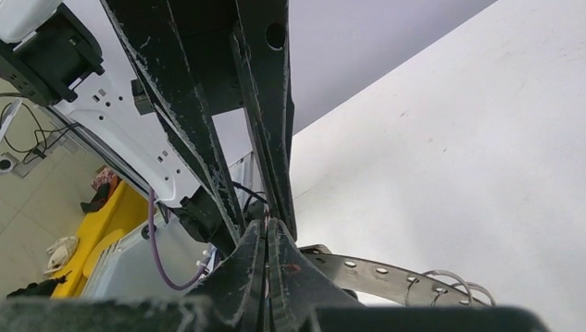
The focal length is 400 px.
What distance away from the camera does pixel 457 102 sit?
1.875ft

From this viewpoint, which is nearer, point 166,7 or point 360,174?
point 166,7

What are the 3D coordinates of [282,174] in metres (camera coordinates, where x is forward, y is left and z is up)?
(0.158, 0.004, -0.003)

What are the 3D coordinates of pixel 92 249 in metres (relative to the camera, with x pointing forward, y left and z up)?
(2.502, 1.307, -0.541)

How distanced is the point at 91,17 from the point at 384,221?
23.07 inches

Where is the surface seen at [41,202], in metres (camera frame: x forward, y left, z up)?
(2.864, 1.884, -0.269)

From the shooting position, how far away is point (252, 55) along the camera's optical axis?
143 millimetres

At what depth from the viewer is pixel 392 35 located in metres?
0.764

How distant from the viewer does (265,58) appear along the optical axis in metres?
0.145

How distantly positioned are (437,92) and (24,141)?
32.82 inches

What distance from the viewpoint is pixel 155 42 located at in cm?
13.6

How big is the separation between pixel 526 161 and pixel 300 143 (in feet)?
1.366

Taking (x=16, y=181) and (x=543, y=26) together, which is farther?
(x=16, y=181)

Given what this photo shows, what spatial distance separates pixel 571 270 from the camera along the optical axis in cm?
32.5

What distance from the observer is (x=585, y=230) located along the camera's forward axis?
341mm

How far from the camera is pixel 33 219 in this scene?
107.84 inches

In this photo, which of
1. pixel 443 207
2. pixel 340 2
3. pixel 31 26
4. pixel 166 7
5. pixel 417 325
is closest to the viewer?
pixel 417 325

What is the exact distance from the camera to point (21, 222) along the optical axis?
2.646 m

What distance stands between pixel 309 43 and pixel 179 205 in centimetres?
40.1

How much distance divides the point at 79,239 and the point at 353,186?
2775mm

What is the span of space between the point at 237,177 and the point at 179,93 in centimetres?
71.2

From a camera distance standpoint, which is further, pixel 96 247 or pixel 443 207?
pixel 96 247

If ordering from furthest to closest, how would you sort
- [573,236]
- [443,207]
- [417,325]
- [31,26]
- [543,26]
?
[543,26] > [443,207] > [31,26] > [573,236] > [417,325]
